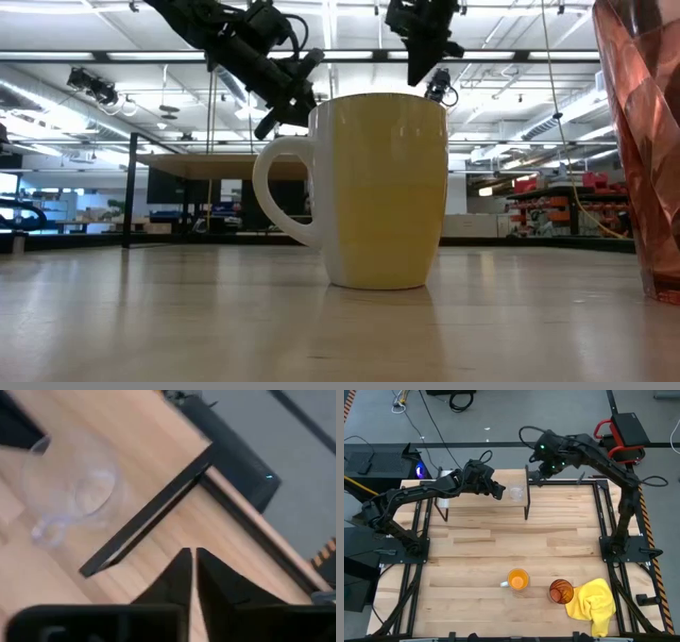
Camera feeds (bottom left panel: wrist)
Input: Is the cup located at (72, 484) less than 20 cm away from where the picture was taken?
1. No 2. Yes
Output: 1
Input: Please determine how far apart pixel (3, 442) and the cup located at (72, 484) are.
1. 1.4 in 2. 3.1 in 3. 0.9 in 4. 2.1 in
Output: 2
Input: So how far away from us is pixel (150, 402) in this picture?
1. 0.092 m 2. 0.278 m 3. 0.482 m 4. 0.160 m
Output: 2
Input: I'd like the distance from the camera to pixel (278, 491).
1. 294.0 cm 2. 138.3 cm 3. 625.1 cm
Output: 2
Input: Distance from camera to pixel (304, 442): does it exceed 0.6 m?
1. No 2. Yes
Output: 2
